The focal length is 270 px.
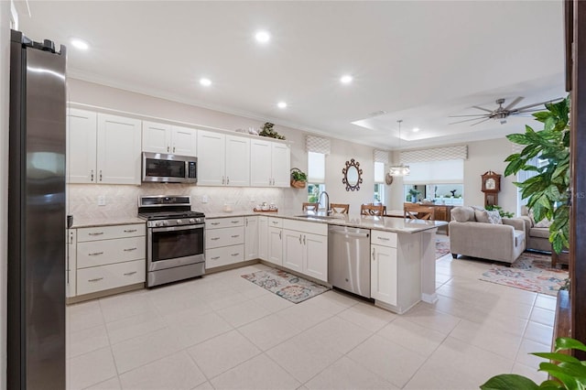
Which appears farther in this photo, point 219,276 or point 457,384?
point 219,276

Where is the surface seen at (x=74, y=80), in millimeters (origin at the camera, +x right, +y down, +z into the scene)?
(-2816, -1482, 3459)

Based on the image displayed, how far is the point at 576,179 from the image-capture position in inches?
29.3

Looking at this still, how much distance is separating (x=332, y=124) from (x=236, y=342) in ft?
16.3

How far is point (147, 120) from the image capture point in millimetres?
3793

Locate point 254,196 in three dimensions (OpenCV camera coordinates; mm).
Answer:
(-766, 27, 5281)

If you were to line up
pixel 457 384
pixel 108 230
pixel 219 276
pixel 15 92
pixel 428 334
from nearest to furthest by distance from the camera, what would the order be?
pixel 15 92
pixel 457 384
pixel 428 334
pixel 108 230
pixel 219 276

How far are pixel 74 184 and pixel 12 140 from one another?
321 centimetres

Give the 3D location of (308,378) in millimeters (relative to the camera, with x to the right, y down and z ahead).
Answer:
(106, 1288, 1882)

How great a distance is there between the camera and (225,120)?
489 cm

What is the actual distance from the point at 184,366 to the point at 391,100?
450cm

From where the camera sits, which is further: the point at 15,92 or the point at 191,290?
the point at 191,290

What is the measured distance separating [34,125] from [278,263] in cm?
368

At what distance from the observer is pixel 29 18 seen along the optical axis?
94.5 inches

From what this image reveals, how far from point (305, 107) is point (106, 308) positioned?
4123mm

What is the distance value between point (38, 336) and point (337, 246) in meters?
2.90

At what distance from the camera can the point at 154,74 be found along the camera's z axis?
139 inches

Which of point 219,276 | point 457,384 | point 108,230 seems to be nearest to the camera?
point 457,384

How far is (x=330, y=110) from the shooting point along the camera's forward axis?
504 cm

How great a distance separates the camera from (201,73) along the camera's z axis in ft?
11.5

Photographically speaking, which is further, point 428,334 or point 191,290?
point 191,290

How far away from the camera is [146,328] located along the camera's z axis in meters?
2.55

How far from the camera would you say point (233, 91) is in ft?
13.4
